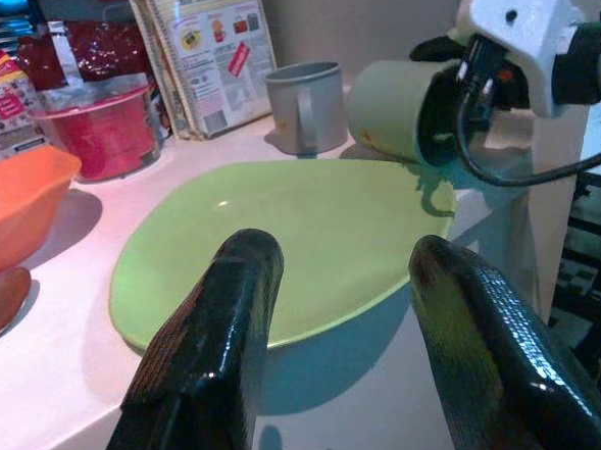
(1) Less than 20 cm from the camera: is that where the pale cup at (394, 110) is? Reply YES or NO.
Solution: NO
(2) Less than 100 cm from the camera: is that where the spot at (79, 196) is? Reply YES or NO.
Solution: YES
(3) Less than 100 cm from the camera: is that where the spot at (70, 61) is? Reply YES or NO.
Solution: YES
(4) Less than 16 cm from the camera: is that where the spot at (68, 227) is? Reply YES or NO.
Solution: NO
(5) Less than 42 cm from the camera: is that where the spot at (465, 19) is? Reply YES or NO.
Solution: YES
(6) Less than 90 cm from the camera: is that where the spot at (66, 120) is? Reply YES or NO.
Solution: YES
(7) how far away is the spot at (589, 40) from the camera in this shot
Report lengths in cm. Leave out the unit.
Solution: 21.9
